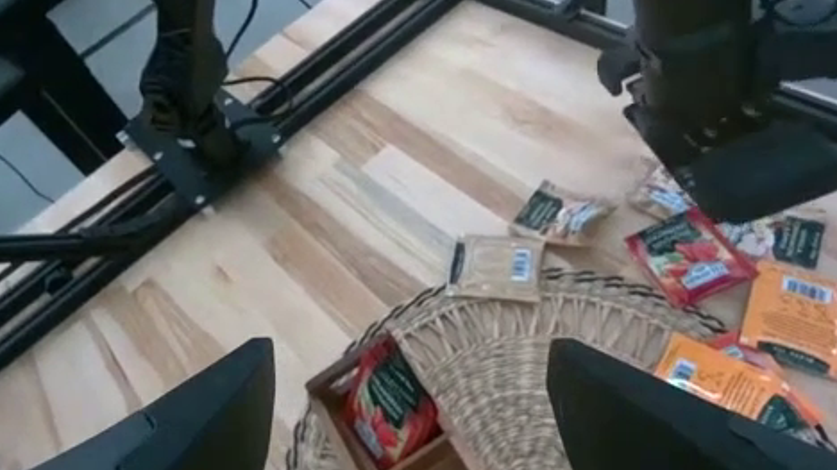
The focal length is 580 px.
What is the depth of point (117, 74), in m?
2.064
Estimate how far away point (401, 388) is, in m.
0.390
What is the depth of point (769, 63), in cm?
32.3
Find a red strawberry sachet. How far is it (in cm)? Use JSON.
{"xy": [694, 265], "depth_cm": 44.7}
